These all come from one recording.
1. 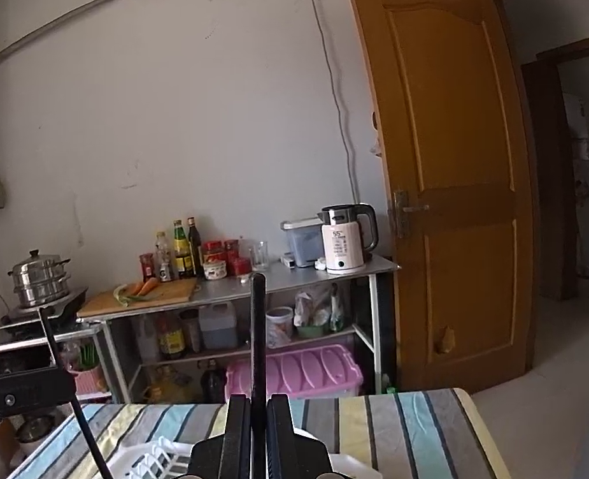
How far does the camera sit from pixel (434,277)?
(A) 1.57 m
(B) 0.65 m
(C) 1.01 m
A
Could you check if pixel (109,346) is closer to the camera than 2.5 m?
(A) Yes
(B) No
A
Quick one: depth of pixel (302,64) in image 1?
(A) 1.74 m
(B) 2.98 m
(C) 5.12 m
A
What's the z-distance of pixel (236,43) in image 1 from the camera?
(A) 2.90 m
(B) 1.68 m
B
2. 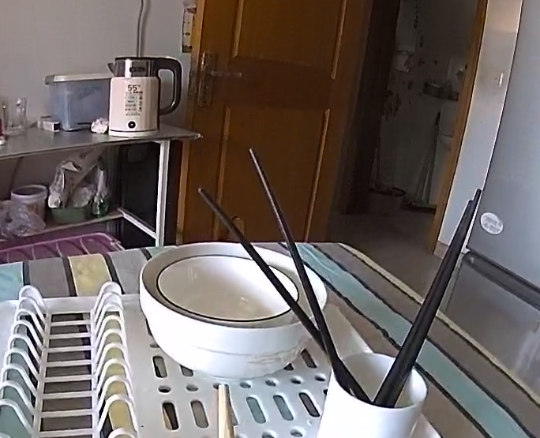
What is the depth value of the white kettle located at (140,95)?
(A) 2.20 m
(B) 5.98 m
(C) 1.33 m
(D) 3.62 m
C
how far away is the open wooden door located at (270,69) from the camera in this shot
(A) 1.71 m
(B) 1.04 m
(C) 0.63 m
A
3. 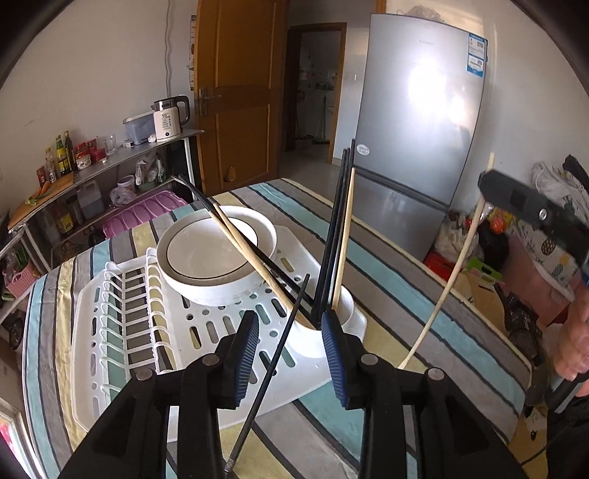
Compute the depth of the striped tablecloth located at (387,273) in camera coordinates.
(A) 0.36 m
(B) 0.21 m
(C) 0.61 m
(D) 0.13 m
A
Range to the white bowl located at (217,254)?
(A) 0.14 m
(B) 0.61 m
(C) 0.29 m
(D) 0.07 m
C
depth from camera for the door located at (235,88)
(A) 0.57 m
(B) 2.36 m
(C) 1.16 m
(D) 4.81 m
C
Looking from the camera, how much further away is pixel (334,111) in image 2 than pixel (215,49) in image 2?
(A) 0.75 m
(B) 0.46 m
B
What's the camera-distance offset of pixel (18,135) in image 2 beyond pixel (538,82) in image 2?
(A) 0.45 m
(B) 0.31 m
A
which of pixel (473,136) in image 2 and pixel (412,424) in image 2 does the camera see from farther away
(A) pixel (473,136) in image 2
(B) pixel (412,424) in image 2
A
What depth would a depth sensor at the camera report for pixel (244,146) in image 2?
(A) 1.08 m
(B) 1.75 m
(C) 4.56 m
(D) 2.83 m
B
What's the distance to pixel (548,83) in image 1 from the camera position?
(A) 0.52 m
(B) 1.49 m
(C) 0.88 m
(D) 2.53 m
D
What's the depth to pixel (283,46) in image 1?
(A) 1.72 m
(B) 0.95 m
A
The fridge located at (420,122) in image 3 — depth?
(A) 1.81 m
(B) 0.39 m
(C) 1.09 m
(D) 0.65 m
D
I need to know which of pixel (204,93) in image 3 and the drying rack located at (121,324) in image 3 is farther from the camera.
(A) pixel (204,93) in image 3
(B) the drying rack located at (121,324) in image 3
A
